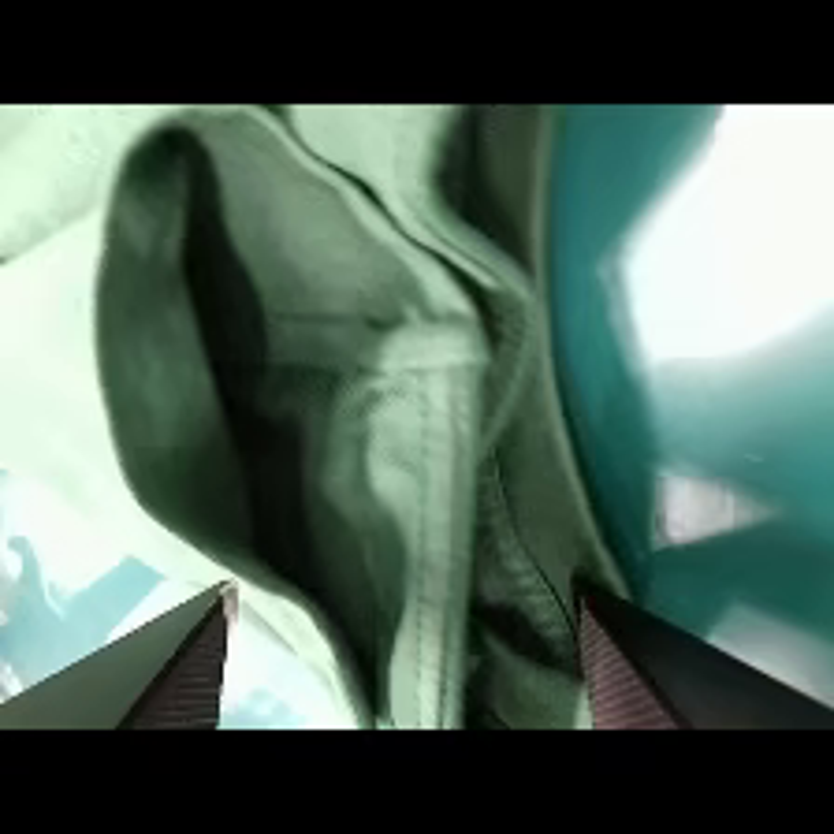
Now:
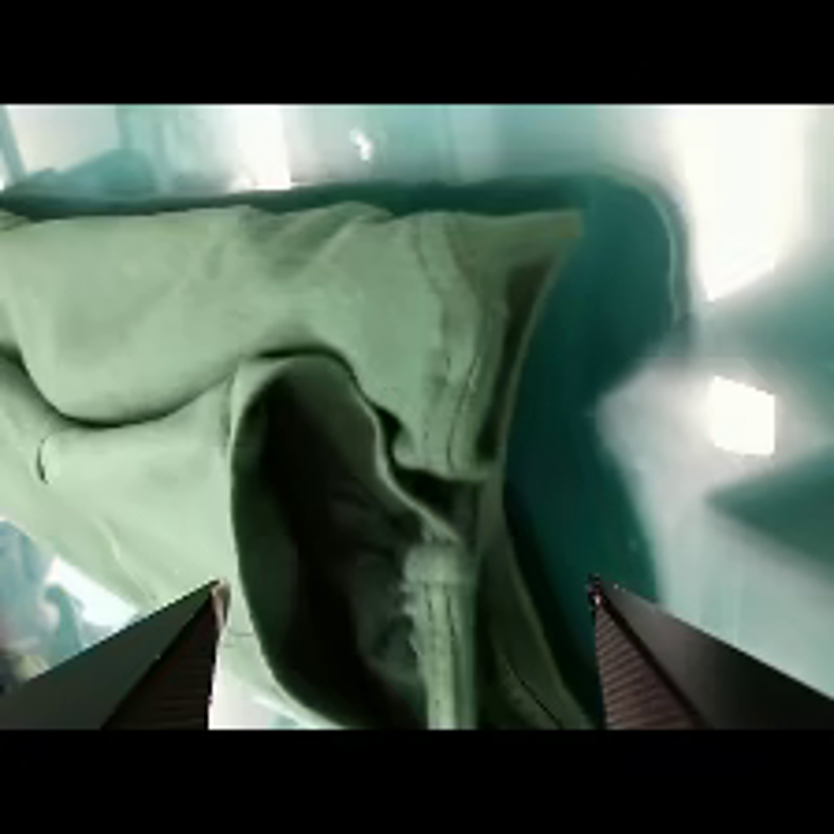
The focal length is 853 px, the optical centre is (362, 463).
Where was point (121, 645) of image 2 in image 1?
on the gripper
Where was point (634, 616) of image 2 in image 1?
on the gripper
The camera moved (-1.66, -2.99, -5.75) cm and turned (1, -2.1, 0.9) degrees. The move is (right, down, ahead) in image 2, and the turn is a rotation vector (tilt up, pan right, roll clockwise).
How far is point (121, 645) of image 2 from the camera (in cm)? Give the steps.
Same point in image 1: it moves with the camera, so can't triangulate
Estimated depth: about 15.8 cm
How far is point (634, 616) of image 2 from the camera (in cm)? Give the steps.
Same point in image 1: it moves with the camera, so can't triangulate
Estimated depth: about 17.0 cm
